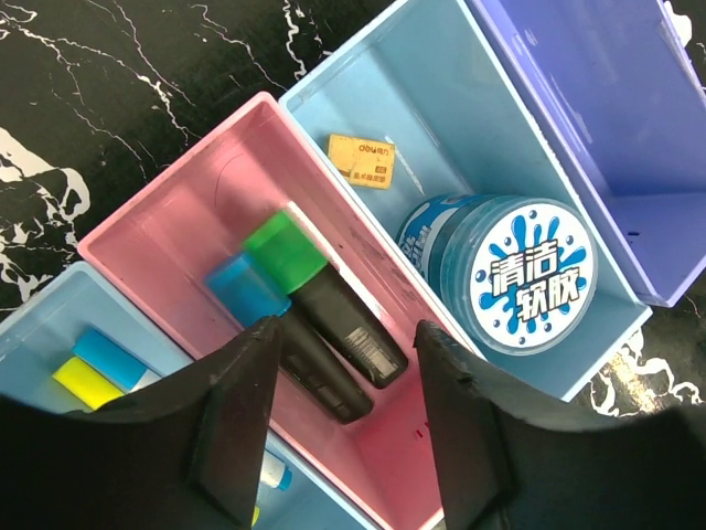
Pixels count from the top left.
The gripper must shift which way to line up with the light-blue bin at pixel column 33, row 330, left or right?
left
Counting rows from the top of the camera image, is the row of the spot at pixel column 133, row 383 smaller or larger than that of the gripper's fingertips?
larger
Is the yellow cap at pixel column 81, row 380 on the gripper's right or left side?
left
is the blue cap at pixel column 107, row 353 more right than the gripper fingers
no
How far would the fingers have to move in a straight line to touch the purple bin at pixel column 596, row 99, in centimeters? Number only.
18.3
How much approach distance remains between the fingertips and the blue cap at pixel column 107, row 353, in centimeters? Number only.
1.1
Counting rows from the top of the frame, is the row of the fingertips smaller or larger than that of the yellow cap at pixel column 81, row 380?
smaller
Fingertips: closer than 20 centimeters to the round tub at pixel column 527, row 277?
yes
